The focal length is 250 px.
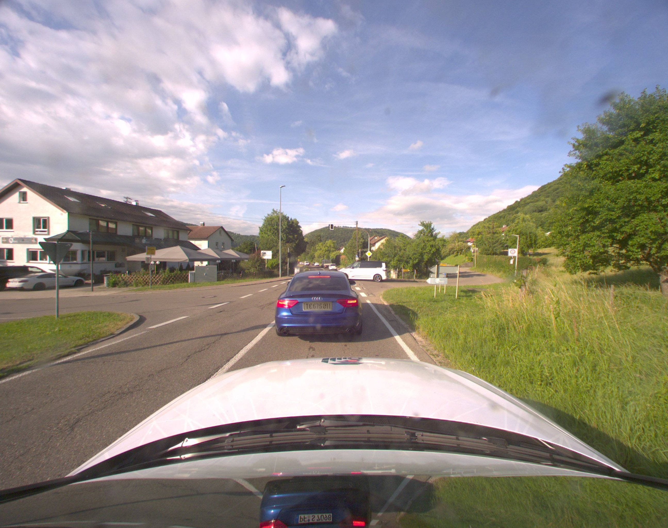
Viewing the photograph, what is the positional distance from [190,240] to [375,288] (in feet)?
152

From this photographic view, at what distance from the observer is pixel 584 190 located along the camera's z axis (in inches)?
374

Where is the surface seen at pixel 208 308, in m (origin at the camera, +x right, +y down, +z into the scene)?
(-4.91, 1.71, 9.44)

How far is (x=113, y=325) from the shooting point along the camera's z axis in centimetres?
675

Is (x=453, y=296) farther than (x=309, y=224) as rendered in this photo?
No

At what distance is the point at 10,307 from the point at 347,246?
158ft

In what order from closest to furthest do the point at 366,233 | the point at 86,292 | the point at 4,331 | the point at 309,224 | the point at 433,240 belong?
the point at 4,331, the point at 86,292, the point at 433,240, the point at 366,233, the point at 309,224

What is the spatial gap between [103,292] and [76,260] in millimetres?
11580

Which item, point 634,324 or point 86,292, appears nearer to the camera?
point 634,324

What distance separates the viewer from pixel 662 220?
7.89m

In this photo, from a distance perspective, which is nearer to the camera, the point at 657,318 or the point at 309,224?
the point at 657,318

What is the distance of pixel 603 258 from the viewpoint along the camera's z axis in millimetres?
10688

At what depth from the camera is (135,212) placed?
34.3 m

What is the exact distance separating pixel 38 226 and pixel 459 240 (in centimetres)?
8466

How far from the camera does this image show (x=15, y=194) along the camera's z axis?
25.1 m

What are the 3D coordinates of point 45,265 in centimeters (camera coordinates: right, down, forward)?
(-2912, 27, 2481)

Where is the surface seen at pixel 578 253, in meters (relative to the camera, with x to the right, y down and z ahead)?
(9.52, -0.34, 9.92)

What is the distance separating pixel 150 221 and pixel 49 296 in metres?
19.2

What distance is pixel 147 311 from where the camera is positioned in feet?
31.7

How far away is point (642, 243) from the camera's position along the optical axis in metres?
9.78

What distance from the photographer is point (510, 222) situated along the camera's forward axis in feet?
197

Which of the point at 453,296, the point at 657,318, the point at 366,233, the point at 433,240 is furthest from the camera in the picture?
the point at 366,233

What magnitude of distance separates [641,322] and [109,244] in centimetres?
3760
